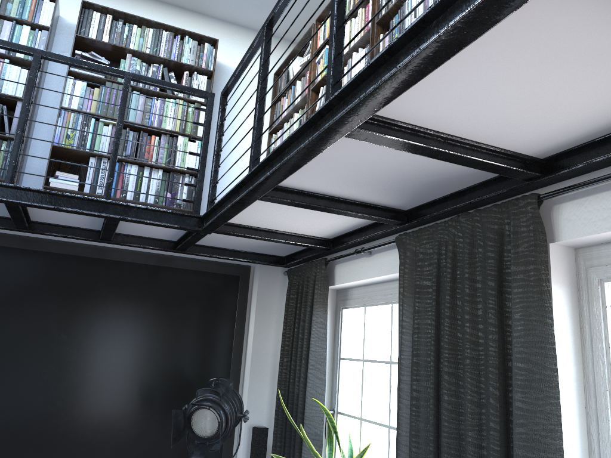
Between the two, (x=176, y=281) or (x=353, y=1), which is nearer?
(x=353, y=1)

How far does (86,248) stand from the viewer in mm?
3909

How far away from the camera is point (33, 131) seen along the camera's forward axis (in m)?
3.84

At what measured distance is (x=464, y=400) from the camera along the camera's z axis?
2.04m

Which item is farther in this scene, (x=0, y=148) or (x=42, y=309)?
(x=42, y=309)

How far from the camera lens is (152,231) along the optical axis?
146 inches

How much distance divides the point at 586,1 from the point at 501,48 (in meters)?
0.22

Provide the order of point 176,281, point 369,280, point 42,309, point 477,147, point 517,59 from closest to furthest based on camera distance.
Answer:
point 517,59 < point 477,147 < point 369,280 < point 42,309 < point 176,281

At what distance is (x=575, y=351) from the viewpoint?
6.22 feet

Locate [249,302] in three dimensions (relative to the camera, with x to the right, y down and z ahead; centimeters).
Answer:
(-46, 78, 436)

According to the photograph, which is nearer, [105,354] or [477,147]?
[477,147]

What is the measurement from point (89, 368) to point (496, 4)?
144 inches

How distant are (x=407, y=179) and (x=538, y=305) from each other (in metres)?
0.73

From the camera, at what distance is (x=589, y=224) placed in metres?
1.82

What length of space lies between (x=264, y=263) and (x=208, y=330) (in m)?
0.68

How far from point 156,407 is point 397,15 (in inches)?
123

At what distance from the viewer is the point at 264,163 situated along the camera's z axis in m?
2.22

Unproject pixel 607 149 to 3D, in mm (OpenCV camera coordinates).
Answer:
(995, -192, 1741)

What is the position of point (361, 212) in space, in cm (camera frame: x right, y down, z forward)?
(28, 2, 267)

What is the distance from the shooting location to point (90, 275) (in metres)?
3.89

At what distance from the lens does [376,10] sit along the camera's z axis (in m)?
2.99

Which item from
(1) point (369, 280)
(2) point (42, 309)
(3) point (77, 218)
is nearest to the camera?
(1) point (369, 280)

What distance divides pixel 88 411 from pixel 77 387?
0.60 feet
